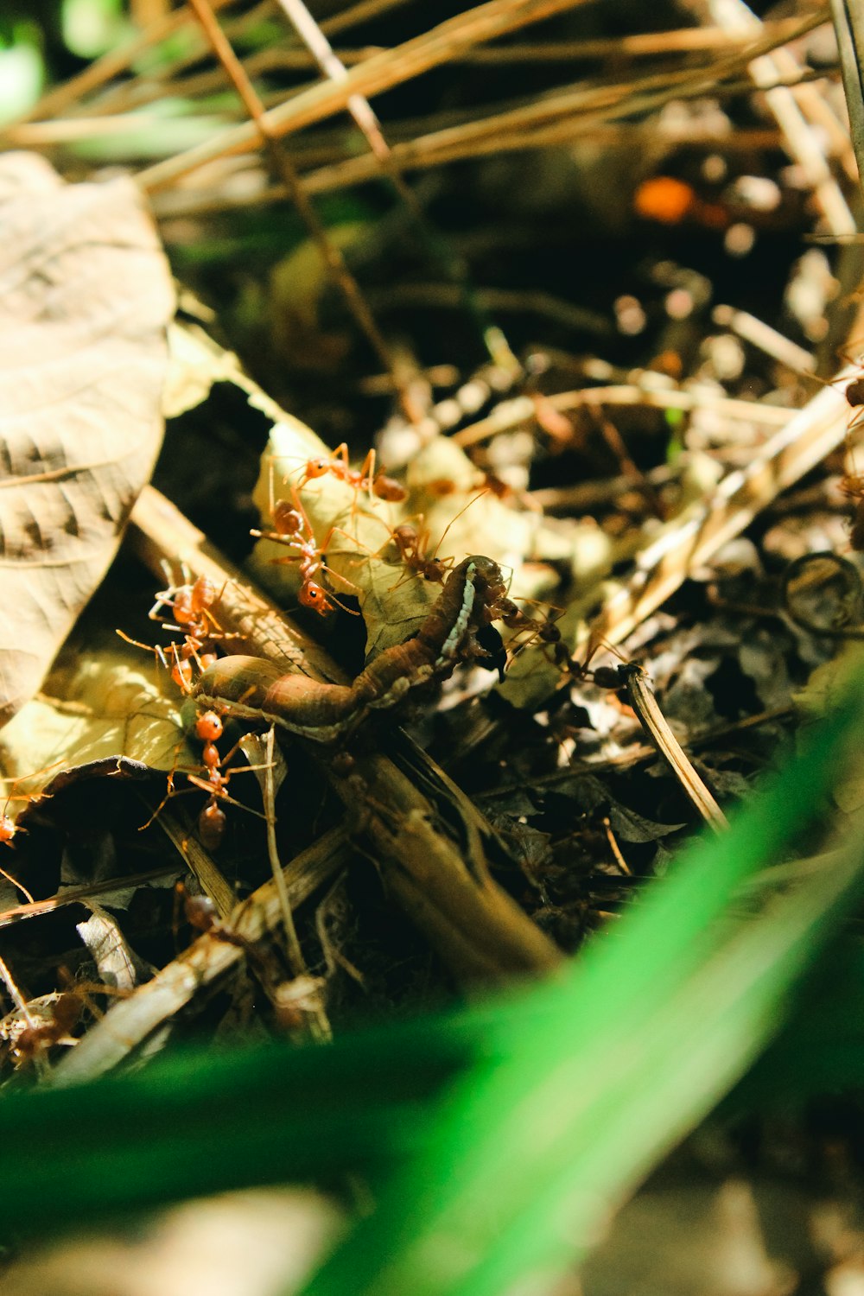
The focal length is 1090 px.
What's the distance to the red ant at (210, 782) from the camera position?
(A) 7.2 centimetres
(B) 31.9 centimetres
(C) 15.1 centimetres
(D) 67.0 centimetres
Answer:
(A) 7.2 centimetres
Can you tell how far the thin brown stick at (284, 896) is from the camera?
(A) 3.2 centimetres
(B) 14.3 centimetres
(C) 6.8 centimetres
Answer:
(C) 6.8 centimetres
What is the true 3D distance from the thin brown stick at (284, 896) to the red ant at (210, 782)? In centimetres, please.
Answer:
1.0 centimetres.
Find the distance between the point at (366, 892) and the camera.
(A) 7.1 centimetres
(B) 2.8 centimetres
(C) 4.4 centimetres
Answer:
(A) 7.1 centimetres
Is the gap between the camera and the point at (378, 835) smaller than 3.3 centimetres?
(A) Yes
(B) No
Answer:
(B) No
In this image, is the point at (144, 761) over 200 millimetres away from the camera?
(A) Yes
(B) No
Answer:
(B) No
